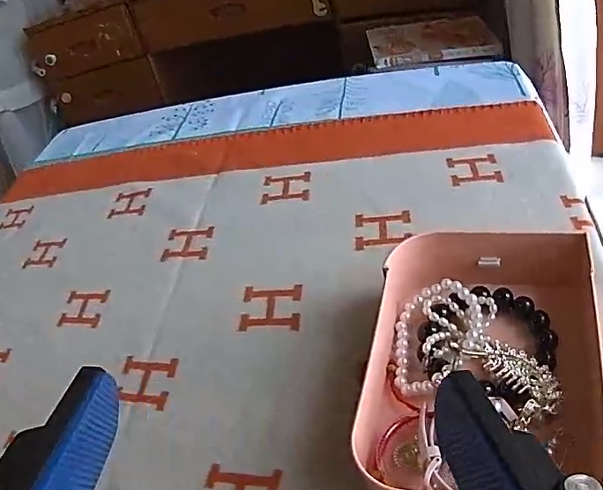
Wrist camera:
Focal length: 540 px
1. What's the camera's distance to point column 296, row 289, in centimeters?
Around 41 cm.
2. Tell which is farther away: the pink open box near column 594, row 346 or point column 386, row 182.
Point column 386, row 182.
